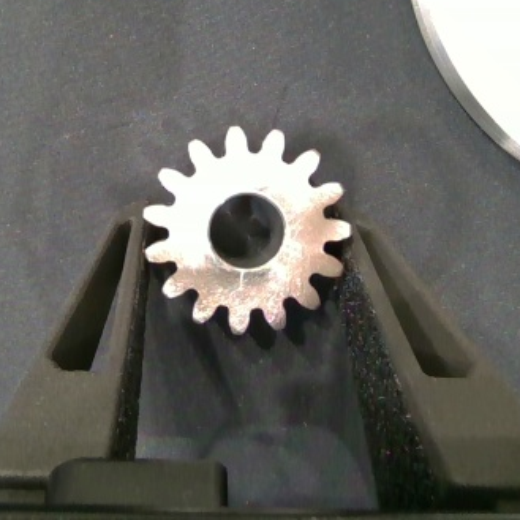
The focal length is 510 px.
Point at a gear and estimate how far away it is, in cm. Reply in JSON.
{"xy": [239, 282], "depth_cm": 10.8}
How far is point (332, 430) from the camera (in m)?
0.134
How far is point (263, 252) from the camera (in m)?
0.121
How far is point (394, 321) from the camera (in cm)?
8.6
